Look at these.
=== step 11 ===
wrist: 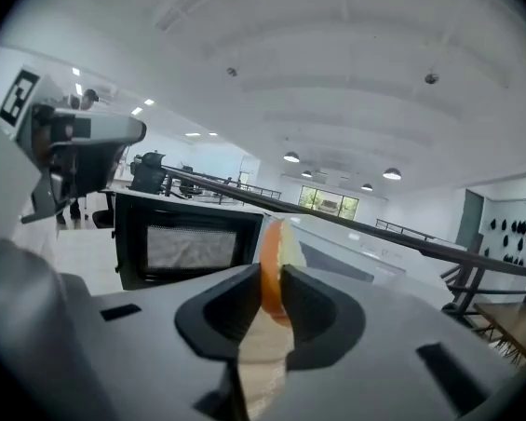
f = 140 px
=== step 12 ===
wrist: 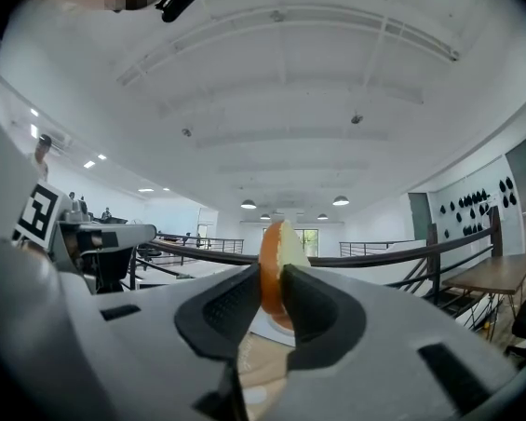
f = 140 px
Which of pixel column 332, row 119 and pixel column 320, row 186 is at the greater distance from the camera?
pixel column 320, row 186

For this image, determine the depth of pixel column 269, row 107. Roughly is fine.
8 feet

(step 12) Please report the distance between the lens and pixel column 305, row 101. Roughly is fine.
7 feet

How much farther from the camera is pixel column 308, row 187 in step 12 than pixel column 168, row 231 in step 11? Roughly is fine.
18 feet

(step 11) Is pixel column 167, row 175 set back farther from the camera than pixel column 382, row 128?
no

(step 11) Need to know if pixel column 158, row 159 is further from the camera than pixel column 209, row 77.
no

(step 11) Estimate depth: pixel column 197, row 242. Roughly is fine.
1 foot

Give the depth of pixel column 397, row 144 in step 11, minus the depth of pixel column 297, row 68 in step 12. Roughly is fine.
5 feet

